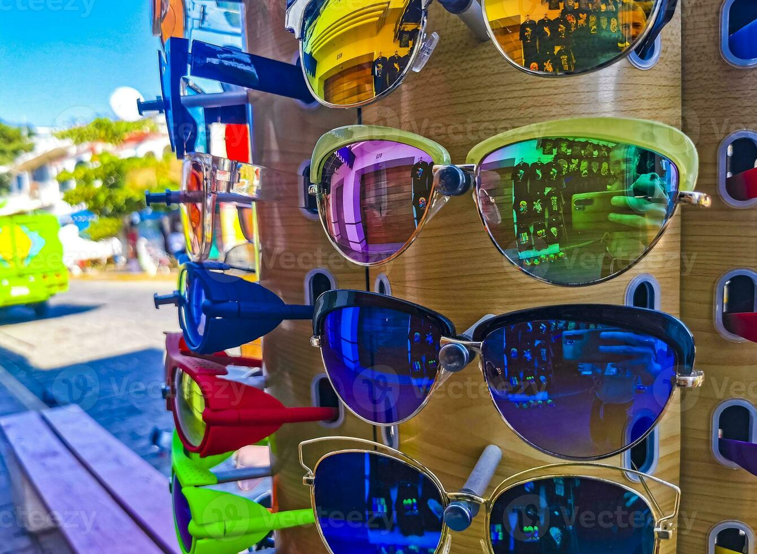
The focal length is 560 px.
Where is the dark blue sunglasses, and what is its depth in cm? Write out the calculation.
Position in the image: (521, 366)
Edge pixels: (312, 342), (699, 384)
Span in the image = √((699 − 312)² + (384 − 342)²) = 389 px
Actual span ≈ 13.5 cm
Distance = focal length × actual span / span in the image = 560 × 13.5 / 389 = 19.4 cm
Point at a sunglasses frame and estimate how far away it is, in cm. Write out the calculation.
Position in the image: (507, 139)
Edge pixels: (313, 172), (697, 160)
Span in the image = √((697 − 313)² + (172 − 160)²) = 384 px
Actual span ≈ 11.5 cm
Distance = focal length × actual span / span in the image = 560 × 11.5 / 384 = 16.8 cm
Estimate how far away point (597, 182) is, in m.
0.172
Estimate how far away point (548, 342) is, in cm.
18.9
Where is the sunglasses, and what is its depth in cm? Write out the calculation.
Position in the image: (516, 193)
Edge pixels: (310, 190), (710, 199)
Span in the image = √((710 − 310)² + (199 − 190)²) = 400 px
Actual span ≈ 12.9 cm
Distance = focal length × actual span / span in the image = 560 × 12.9 / 400 = 18.1 cm
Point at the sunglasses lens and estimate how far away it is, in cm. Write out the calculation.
Position in the image: (575, 205)
Edge pixels: (480, 207), (674, 204)
Span in the image = √((674 − 480)² + (207 − 204)²) = 194 px
Actual span ≈ 6.1 cm
Distance = focal length × actual span / span in the image = 560 × 6.1 / 194 = 17.6 cm
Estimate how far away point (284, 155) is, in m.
0.289
